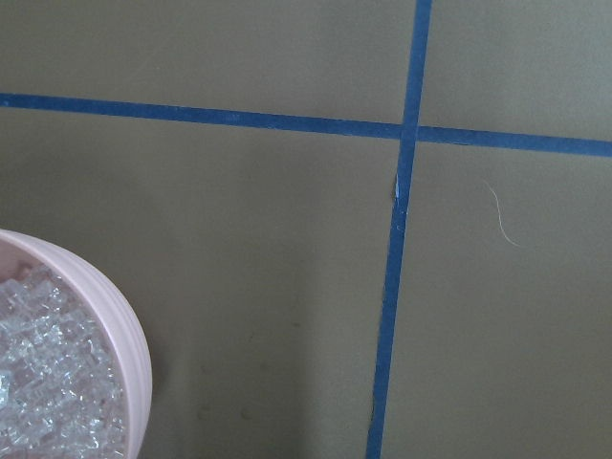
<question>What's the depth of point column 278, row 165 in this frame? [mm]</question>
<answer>About 307 mm.</answer>
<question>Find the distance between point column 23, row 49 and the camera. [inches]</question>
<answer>About 12.5 in.</answer>
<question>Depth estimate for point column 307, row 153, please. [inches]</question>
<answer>About 12.0 in.</answer>
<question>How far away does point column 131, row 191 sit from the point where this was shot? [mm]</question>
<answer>About 316 mm.</answer>
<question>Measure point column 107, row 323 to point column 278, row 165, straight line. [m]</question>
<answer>About 0.148 m.</answer>
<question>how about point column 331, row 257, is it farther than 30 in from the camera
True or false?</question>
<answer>False.</answer>
